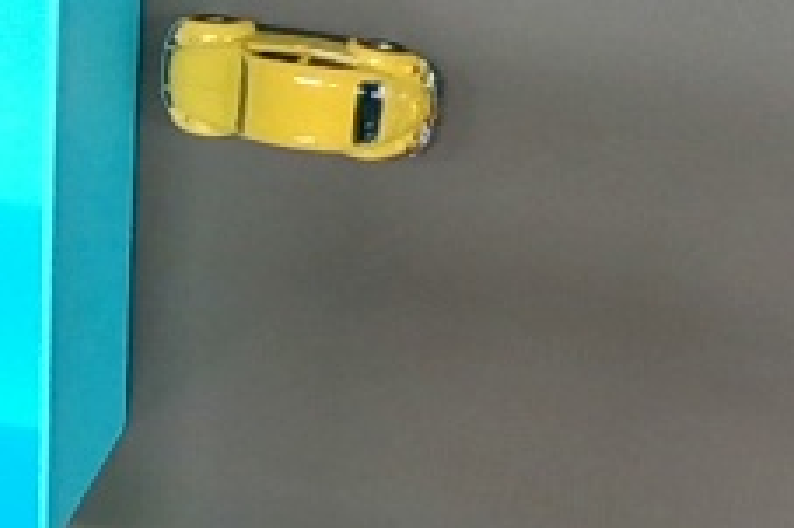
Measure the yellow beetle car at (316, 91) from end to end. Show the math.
Actual size ~ 11.2 cm
Edges: (161, 67), (438, 110)
Size in the image = sqrt((438 - 161)**2 + (110 - 67)**2) = 280 px
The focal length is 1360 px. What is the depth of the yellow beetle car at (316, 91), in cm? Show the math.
Depth = focal length * actual size / size in the image = 1360 * 11.2 / 280 = 54.4 cm
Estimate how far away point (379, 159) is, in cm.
55.4
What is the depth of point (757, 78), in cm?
55.3
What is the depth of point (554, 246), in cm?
57.5
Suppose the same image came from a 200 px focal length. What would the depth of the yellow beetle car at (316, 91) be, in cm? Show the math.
Depth = focal length * actual size / size in the image = 200 * 11.2 / 280 = 8.0 cm
